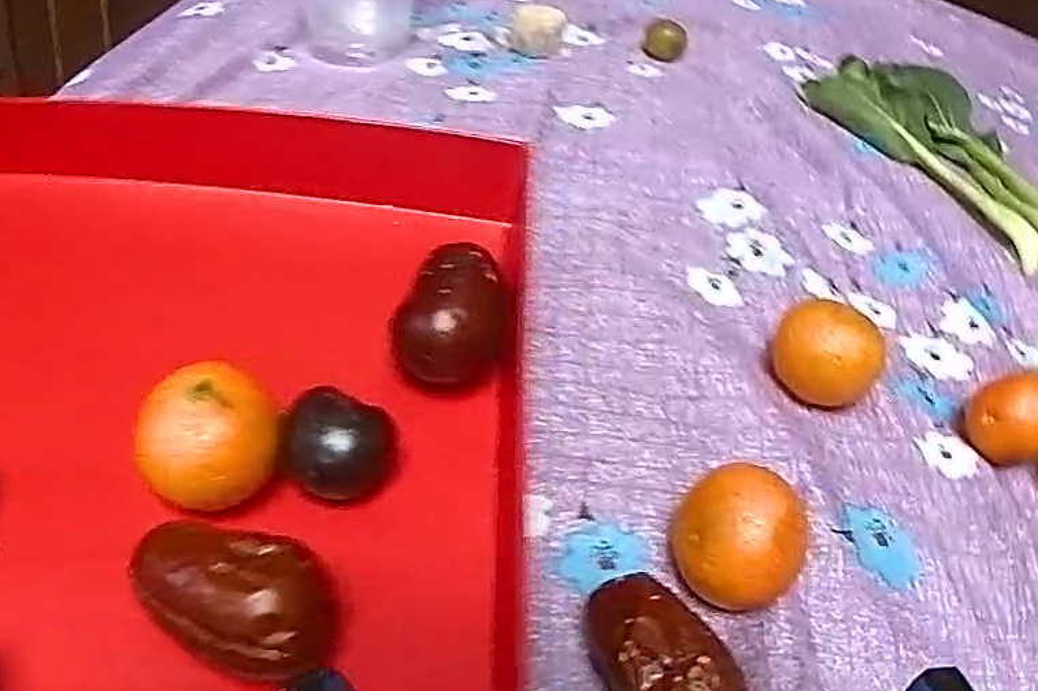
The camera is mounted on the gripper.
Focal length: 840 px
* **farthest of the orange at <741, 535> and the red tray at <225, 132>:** The red tray.
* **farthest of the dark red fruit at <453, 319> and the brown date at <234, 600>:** The dark red fruit.
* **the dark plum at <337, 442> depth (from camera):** 19.0 cm.
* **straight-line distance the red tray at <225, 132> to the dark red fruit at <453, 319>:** 12.5 cm.
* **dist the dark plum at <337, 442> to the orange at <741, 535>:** 9.6 cm.
